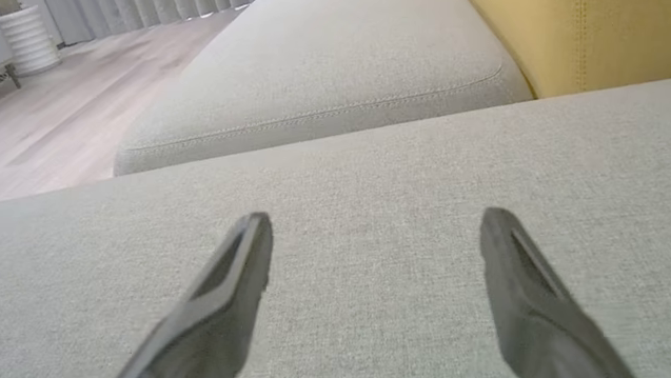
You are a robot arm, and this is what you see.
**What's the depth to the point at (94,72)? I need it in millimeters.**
2901 millimeters.

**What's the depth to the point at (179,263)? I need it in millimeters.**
318 millimeters.

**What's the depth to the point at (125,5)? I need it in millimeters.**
3824 millimeters.

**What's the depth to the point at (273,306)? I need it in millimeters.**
262 millimeters.

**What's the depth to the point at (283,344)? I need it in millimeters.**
240 millimeters.

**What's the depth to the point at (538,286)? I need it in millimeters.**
83 millimeters.

